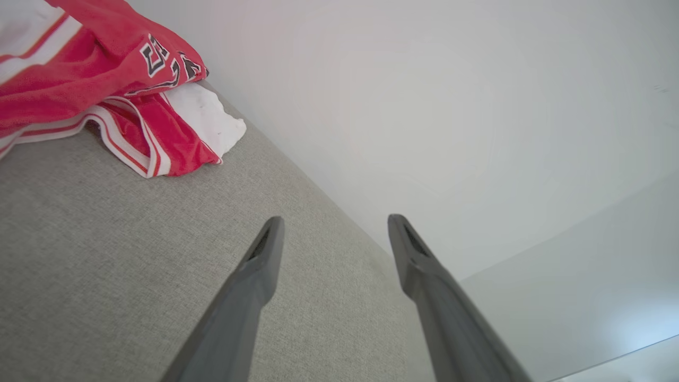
Depth ordering question: the spot at pixel (167, 231) in front of the garment at (106, 89) relative to the camera? Write 1 for yes and 0 for no.

0

If you measured from the camera, would the spot at pixel (256, 99) or the spot at pixel (67, 59) be closer? Tell me briefly.

The spot at pixel (67, 59) is closer.

What's the camera's distance to the spot at pixel (146, 275) (inches)? Tell me briefly.

I'd say 6.8 inches.

What is the true 3D distance from the garment at (106, 89) to the spot at pixel (550, 153) (inches)? Tell me briefly.

Approximately 31.3 inches.

